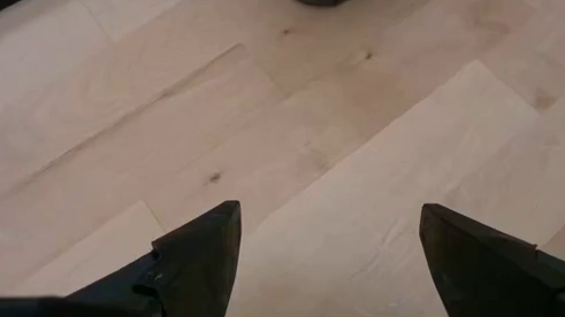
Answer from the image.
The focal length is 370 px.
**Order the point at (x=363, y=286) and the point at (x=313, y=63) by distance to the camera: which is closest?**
The point at (x=363, y=286) sits closer.

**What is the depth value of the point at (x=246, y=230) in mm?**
187 millimetres or so.

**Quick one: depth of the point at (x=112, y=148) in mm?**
About 207 millimetres from the camera.

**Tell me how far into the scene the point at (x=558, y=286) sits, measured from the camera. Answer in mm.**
58 millimetres, roughly.

